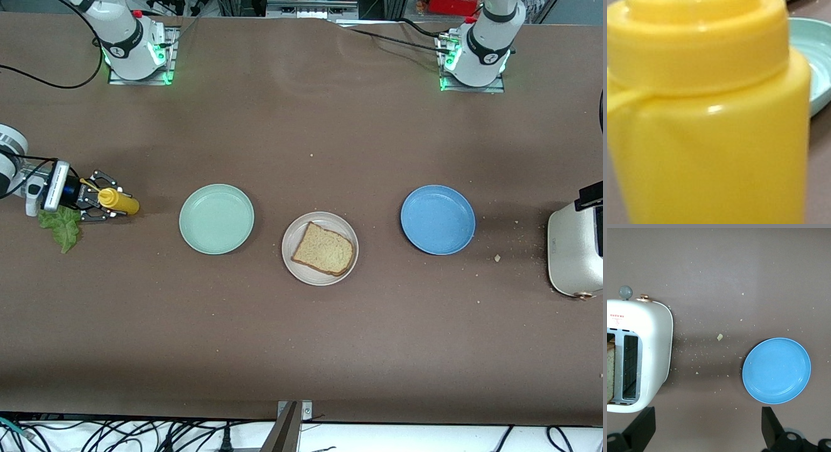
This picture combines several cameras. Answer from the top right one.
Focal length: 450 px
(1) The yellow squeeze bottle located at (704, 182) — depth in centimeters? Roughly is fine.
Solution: 8
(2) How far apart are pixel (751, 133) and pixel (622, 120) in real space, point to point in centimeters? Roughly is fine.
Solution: 2
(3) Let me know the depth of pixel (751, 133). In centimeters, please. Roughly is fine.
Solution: 8
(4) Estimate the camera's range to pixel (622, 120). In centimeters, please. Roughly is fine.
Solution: 8
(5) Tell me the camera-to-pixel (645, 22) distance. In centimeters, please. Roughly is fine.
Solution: 8
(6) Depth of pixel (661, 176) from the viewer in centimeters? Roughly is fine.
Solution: 8
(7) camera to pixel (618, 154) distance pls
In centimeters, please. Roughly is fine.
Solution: 9
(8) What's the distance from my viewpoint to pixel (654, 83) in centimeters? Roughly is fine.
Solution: 8
